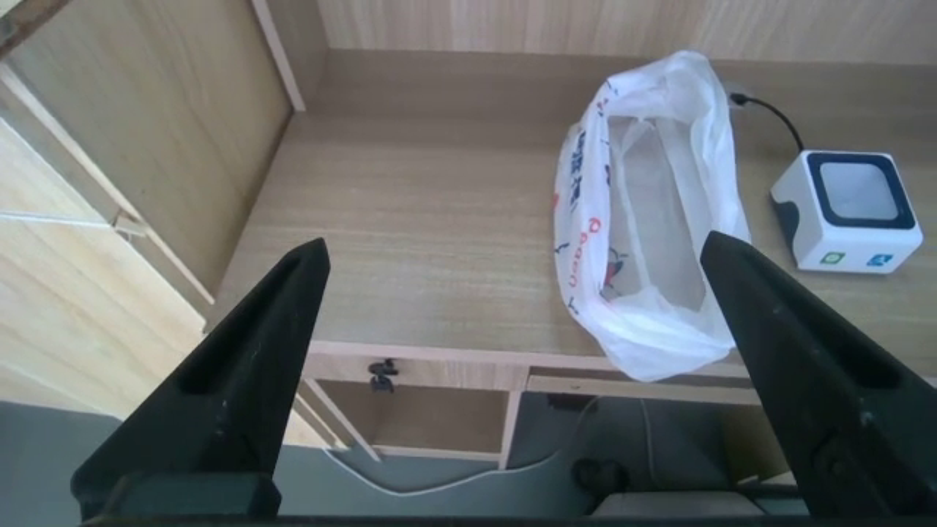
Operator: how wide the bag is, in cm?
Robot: The bag: about 16.8 cm.
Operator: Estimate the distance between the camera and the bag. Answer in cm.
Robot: I'd estimate 55.0 cm.
